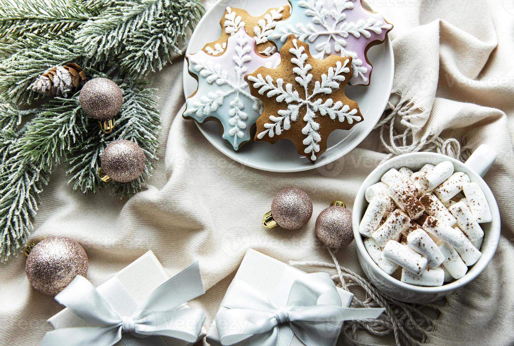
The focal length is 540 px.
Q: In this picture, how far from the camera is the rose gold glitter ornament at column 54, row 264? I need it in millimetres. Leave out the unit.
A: 381
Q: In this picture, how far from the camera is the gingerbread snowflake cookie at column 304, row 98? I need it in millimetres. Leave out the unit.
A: 398
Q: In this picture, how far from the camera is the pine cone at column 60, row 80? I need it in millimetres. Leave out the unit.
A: 395
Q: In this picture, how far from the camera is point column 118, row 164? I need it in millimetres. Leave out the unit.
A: 386
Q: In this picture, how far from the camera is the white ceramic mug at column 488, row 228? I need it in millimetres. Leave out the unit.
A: 357
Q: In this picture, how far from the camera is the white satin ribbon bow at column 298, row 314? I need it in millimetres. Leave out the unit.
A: 362
